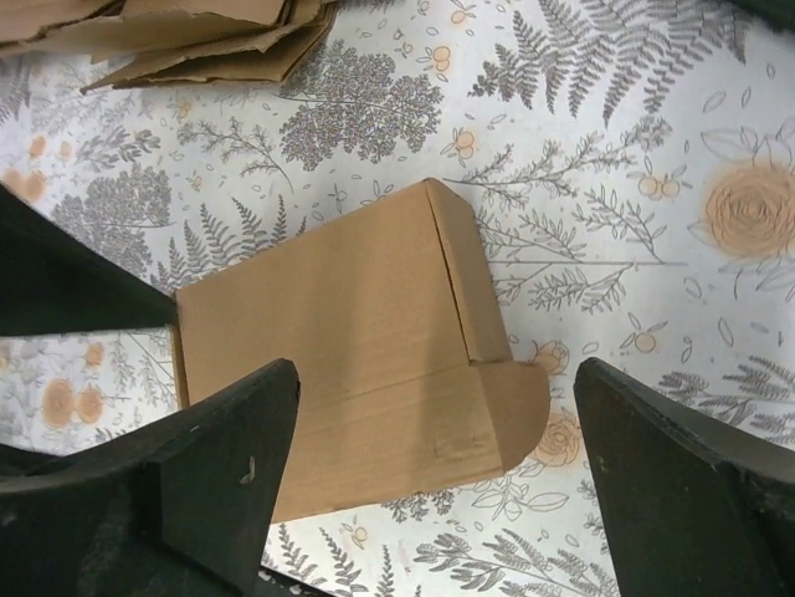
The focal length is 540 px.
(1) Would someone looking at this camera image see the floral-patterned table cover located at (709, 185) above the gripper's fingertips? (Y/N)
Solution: Y.
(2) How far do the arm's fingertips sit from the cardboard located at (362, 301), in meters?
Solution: Approximately 0.121 meters.
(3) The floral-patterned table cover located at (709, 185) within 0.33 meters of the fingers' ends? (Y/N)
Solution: Y.
